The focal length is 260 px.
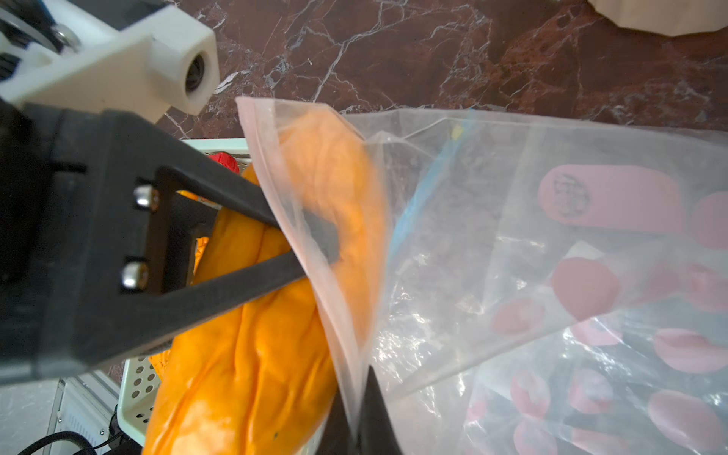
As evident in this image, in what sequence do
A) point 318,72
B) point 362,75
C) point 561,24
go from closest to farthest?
point 561,24 < point 362,75 < point 318,72

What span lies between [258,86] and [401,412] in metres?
0.441

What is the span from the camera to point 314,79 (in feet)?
1.144

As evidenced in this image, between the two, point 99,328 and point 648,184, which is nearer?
point 99,328

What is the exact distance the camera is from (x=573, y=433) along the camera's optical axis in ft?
0.674

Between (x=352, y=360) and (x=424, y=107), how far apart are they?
0.273 meters

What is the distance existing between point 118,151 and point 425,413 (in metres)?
0.289

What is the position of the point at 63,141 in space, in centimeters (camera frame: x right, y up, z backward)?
(-7.4, 2.1, -6.5)

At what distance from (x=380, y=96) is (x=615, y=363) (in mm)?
321

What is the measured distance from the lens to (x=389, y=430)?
0.214 ft

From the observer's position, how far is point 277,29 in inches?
15.14

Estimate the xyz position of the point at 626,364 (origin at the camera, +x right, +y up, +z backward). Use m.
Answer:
(0.211, -0.098, -0.198)

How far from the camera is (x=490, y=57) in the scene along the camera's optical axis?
0.868 ft

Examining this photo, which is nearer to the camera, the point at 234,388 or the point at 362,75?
the point at 234,388

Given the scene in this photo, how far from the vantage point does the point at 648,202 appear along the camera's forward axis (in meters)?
0.204

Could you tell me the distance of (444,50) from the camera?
28.4 centimetres

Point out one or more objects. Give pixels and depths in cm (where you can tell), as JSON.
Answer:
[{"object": "mango", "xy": [256, 374], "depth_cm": 9.5}, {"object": "zip-top bag", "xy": [433, 189]}]

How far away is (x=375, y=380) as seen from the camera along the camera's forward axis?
3.29 inches
